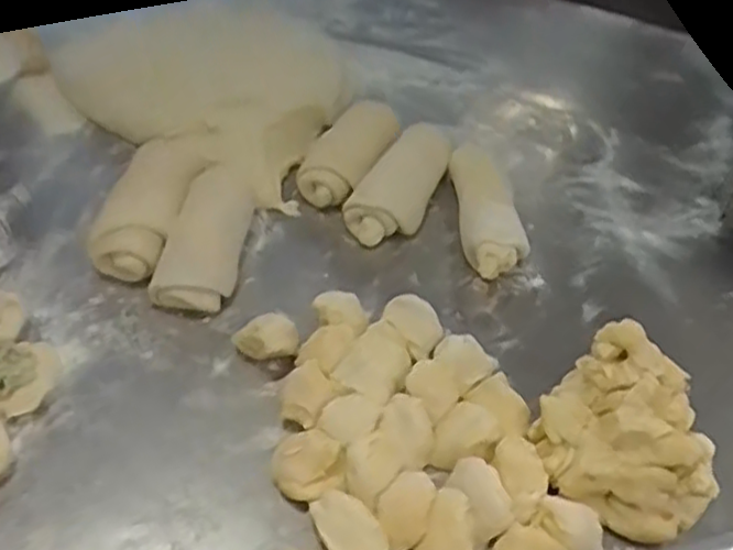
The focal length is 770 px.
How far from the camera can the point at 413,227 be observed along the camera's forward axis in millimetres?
657

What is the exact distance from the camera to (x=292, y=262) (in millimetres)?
649

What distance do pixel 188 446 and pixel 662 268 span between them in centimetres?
41.7

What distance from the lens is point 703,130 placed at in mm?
824

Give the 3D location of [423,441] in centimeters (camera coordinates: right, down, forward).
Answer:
(3.7, 10.8, 49.9)

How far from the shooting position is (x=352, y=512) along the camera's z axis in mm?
435

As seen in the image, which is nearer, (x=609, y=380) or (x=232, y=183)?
(x=609, y=380)

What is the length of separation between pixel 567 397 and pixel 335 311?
17.0 cm

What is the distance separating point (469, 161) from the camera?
697 millimetres

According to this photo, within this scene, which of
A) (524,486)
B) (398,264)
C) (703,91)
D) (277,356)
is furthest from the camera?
(703,91)

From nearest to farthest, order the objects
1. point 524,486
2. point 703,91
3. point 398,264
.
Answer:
point 524,486, point 398,264, point 703,91

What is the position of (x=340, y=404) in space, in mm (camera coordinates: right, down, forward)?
(-17, 85, 505)

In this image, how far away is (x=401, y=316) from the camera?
566 millimetres

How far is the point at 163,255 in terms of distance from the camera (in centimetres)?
58.3

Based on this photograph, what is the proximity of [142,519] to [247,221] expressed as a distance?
0.878ft

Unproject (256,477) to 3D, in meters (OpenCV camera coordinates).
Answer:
(-0.069, 0.129, 0.489)

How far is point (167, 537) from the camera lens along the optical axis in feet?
1.51

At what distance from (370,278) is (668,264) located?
0.26 metres

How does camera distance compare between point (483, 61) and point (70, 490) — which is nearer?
point (70, 490)

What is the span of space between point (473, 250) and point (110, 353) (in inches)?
11.39

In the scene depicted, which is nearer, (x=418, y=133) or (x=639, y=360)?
(x=639, y=360)

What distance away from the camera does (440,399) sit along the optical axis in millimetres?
516

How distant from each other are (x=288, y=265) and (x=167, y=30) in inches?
8.16
